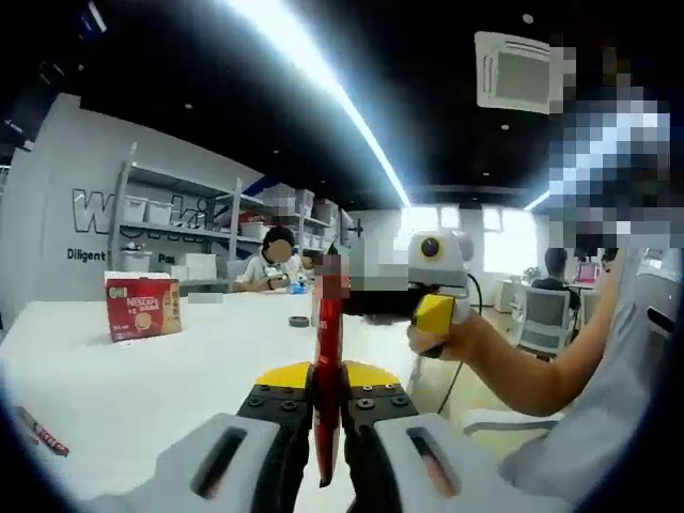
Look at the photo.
Seen from the camera, the surface at (167, 192) lies at a depth of 2.2 meters.
The depth offset of the surface at (494, 281) relative to the surface at (241, 394) is 4.2 meters.
The photo places the surface at (398, 173) at a depth of 4.0 meters.
The distance from the camera to the surface at (277, 145) is 3.0 meters.
The direct distance between the surface at (167, 192) and the surface at (398, 173) works out to 3.9 meters.
The z-distance from the camera to the surface at (487, 299) is 4.6 meters.
Relative to the camera, the surface at (306, 252) sits at a depth of 4.1 meters.
